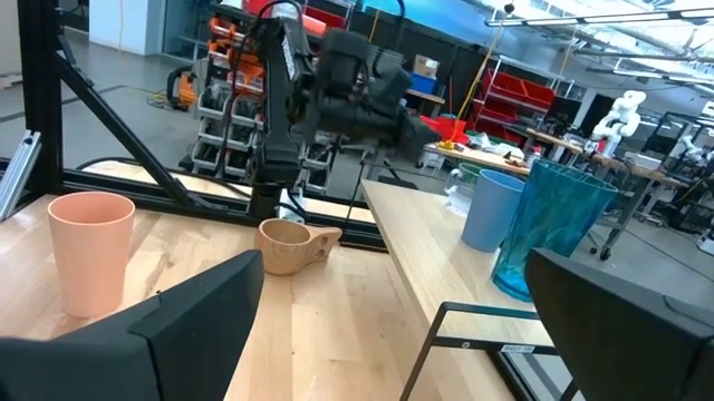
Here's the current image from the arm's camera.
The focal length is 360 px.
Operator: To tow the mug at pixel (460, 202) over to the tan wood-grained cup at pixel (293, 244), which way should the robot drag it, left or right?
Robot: left
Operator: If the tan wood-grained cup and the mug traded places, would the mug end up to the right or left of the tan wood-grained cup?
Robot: left
